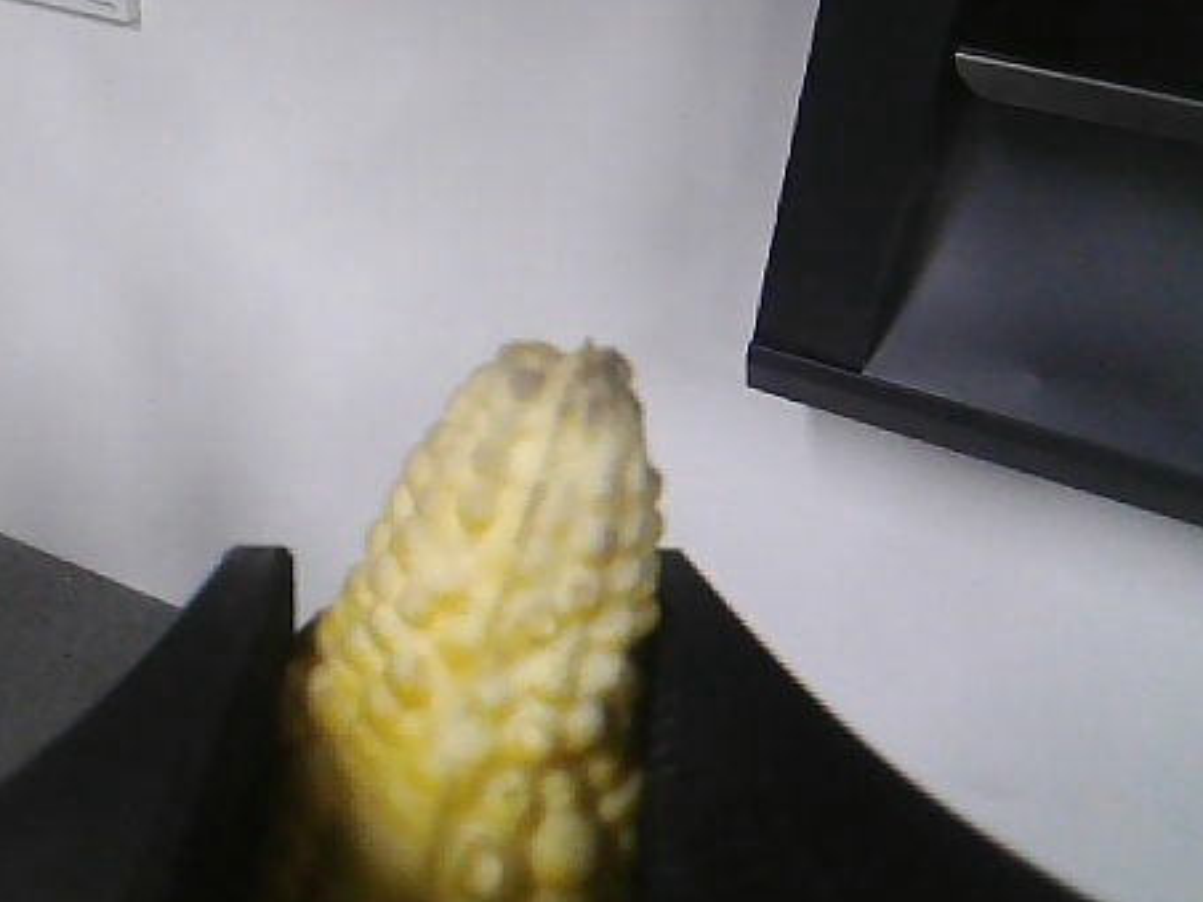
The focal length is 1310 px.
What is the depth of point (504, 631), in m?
0.092
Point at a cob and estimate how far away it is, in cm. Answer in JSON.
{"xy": [451, 842], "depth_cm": 8.5}
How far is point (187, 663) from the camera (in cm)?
8.9
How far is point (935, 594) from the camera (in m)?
0.537
